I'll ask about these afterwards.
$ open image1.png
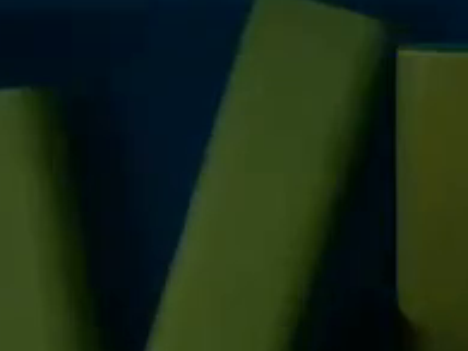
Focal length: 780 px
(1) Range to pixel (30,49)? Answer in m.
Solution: 0.154 m
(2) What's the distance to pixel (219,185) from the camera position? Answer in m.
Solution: 0.126 m
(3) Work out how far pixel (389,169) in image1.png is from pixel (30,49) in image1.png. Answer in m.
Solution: 0.070 m
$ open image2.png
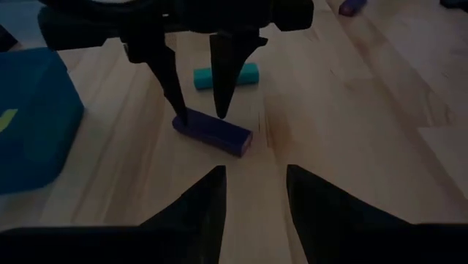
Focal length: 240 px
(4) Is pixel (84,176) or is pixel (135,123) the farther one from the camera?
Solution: pixel (135,123)
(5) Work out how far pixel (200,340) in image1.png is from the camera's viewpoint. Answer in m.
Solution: 0.128 m
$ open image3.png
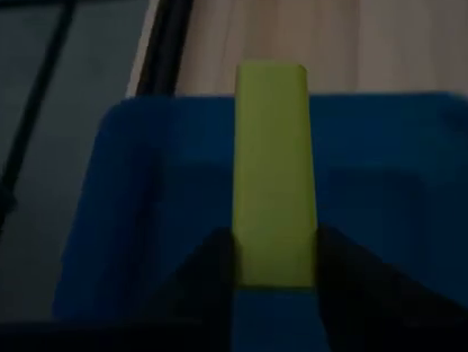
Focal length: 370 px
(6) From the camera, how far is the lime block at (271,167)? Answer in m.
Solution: 0.105 m
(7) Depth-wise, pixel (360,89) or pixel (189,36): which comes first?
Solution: pixel (360,89)
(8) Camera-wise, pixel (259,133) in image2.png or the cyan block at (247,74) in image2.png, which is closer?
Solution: pixel (259,133) in image2.png
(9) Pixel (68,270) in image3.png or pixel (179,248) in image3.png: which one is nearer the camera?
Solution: pixel (68,270) in image3.png
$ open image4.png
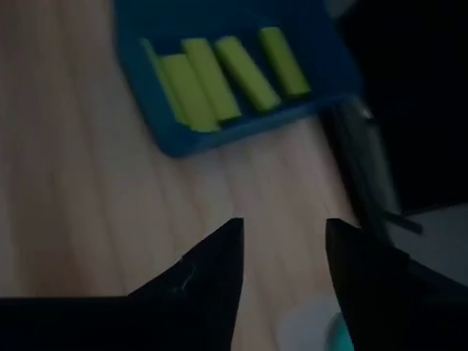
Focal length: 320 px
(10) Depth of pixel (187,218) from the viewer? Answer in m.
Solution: 0.244 m
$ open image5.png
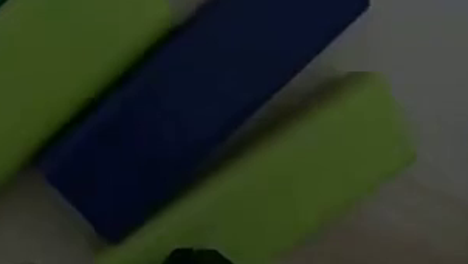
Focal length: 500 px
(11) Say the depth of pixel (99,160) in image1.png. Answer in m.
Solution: 0.151 m
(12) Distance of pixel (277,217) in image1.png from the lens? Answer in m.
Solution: 0.125 m
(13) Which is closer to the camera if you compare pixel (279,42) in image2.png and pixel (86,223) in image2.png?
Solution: pixel (86,223) in image2.png
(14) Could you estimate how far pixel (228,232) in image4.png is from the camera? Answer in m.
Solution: 0.091 m
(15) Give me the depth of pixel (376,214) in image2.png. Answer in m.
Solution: 0.062 m
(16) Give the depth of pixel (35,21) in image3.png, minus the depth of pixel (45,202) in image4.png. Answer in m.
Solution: 1.393 m
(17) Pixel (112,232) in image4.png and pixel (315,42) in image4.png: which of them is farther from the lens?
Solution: pixel (315,42) in image4.png
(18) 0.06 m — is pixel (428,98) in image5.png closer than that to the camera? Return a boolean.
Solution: false
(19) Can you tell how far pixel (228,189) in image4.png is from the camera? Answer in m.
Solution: 0.265 m
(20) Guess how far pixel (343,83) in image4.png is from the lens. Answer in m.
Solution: 0.283 m
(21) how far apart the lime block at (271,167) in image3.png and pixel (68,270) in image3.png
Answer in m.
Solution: 0.114 m
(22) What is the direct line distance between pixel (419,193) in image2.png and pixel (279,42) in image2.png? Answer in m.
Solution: 0.253 m
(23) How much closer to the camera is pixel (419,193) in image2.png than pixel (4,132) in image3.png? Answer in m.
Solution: 1.229 m
